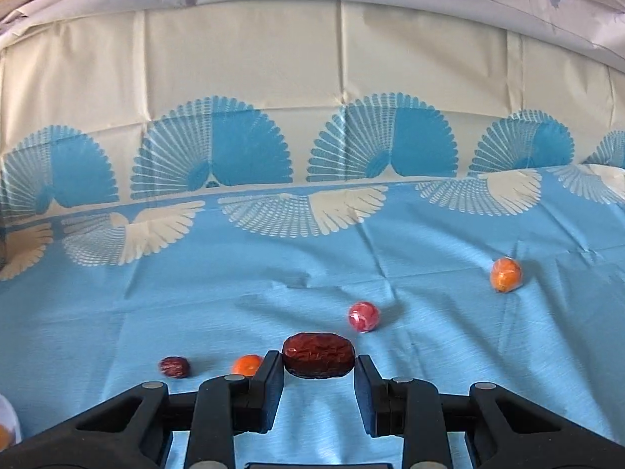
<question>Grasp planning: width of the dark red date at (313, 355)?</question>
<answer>1.8 cm</answer>
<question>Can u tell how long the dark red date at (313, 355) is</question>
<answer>2.7 cm</answer>
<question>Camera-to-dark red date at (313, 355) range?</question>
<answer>13.7 cm</answer>
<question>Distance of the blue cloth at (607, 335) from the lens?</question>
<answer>32.8 cm</answer>
